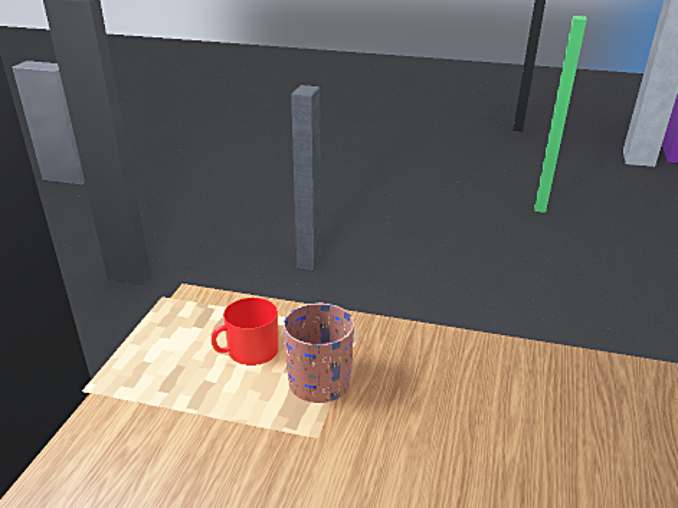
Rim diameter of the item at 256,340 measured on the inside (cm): 9.1
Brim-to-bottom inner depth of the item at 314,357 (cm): 11.8
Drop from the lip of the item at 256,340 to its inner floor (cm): 7.6
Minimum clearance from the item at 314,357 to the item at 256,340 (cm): 4.6
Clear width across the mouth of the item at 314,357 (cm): 10.7
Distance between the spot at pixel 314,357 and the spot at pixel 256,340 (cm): 14.8
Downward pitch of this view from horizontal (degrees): 30
